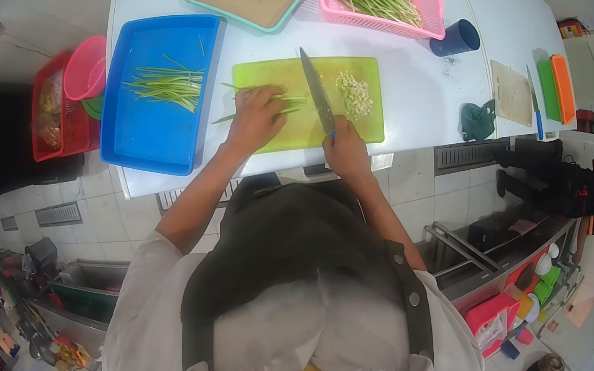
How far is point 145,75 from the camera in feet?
1.44

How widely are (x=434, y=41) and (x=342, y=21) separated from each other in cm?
27.1

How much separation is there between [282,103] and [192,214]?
261 mm

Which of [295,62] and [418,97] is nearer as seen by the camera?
[295,62]

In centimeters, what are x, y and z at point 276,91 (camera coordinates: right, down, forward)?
(-4.0, -18.7, 44.0)

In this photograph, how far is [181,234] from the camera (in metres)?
0.38

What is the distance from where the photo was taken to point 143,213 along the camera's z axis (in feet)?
5.18

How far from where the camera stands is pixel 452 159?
1617 mm

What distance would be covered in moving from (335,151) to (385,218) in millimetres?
158

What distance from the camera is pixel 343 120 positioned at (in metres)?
0.45

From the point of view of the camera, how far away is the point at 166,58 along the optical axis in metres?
0.44

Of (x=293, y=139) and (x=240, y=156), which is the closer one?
(x=240, y=156)

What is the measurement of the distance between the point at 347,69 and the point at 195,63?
1.146 feet

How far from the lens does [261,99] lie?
1.340 feet

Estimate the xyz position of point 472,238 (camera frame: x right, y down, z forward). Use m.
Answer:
(1.616, 0.496, 1.686)

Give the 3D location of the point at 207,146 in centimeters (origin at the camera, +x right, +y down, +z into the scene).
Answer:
(-20.5, -8.8, 50.7)

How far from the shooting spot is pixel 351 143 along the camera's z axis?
433 mm

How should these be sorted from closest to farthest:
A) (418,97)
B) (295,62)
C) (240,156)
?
(240,156)
(295,62)
(418,97)

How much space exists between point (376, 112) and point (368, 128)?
1.65 inches

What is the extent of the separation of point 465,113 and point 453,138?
0.270 feet

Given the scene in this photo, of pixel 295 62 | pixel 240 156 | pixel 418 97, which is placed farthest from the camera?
pixel 418 97

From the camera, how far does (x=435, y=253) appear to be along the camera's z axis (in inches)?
61.04
